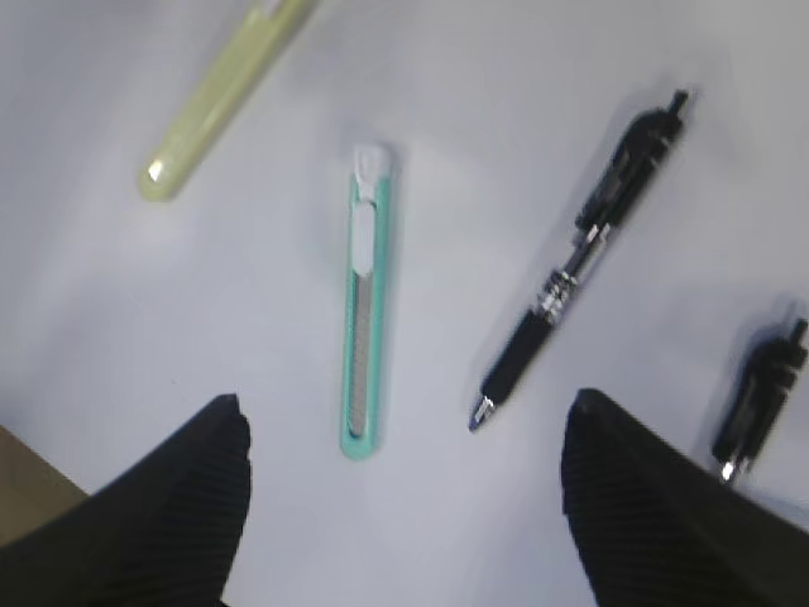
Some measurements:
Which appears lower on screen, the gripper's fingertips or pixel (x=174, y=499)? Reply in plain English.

In the frame, pixel (x=174, y=499) appears lower than the gripper's fingertips.

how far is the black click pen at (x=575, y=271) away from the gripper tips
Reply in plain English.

The black click pen at (x=575, y=271) is located 13.5 cm from the end effector's fingertips.

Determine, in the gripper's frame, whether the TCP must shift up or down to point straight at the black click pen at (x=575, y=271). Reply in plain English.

For pointing at the black click pen at (x=575, y=271), the required vertical shift in the gripper frame is down.

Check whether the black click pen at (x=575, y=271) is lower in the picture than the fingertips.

No.

